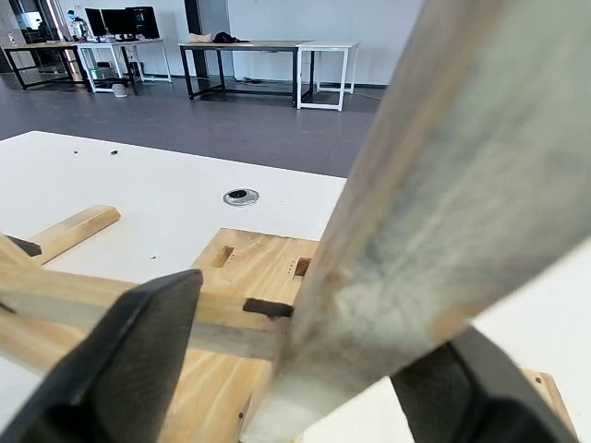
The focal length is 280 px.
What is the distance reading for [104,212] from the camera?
361 mm

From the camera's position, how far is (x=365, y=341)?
0.219 feet

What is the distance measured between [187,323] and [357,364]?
0.050m

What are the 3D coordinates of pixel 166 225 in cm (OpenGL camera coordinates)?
(-16.4, 2.0, -36.2)

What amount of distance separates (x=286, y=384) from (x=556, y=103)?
85mm

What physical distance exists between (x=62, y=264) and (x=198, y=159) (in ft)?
0.891

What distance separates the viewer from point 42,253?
31.1 centimetres

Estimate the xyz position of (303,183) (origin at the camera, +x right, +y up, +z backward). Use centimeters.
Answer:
(1.5, 8.9, -43.1)

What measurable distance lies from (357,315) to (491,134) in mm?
42

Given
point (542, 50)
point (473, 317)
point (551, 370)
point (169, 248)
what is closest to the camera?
point (542, 50)

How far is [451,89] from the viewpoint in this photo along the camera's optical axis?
0.120 feet

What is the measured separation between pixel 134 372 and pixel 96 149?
0.638 metres

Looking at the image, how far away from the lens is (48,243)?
0.318m

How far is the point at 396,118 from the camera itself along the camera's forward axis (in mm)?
54

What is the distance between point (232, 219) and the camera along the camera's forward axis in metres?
0.369

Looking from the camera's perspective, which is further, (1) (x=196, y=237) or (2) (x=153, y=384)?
(1) (x=196, y=237)

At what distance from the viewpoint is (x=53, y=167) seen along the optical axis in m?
0.502

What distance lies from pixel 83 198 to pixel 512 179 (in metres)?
0.512

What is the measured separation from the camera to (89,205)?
1.319ft

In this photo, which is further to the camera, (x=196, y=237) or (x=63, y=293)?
(x=196, y=237)

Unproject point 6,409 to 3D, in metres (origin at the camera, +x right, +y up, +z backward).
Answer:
(-0.213, -0.125, -0.200)

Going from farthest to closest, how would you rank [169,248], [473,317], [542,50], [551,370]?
[169,248]
[551,370]
[473,317]
[542,50]

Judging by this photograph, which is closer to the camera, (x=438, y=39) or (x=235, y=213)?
(x=438, y=39)
